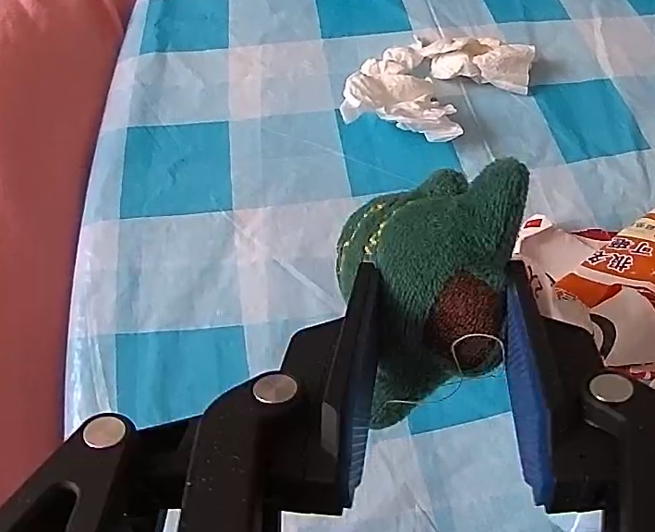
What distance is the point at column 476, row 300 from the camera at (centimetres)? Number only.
11.0
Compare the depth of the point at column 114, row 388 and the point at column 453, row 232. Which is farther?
point at column 114, row 388
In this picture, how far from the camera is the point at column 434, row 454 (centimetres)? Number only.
20.3
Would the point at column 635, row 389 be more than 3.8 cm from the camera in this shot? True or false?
true
